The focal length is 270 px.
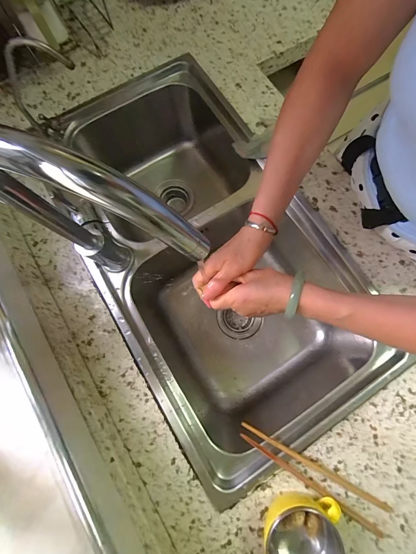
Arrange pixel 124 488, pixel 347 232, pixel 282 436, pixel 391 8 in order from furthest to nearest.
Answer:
pixel 347 232 → pixel 282 436 → pixel 124 488 → pixel 391 8

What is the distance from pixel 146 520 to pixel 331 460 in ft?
0.891

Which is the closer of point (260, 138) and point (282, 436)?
point (282, 436)

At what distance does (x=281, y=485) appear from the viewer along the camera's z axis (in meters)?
0.421

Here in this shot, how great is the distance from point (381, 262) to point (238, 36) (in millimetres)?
585

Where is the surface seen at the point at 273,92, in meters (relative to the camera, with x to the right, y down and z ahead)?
(0.142, -0.398, 0.550)

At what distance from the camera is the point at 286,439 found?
0.437m

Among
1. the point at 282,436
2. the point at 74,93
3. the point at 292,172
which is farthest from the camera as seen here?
the point at 74,93

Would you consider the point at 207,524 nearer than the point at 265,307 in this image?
No

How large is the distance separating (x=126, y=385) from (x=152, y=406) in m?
0.053

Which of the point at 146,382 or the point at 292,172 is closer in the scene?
the point at 292,172

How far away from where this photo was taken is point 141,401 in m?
0.447

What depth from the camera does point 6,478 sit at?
1.113 ft

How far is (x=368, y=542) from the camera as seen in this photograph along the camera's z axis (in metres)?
0.402

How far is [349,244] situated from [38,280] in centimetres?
54.2

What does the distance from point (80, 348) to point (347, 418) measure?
17.18 inches

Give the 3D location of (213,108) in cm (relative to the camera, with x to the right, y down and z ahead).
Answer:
(1.3, -35.3, 54.4)

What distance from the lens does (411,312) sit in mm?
288

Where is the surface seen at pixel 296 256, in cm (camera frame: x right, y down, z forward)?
(20.3, -5.1, 60.9)

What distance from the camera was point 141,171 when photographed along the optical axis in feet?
2.375

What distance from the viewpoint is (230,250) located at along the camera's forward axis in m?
0.369

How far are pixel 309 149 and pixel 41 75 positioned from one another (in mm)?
604

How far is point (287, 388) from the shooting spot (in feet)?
1.989
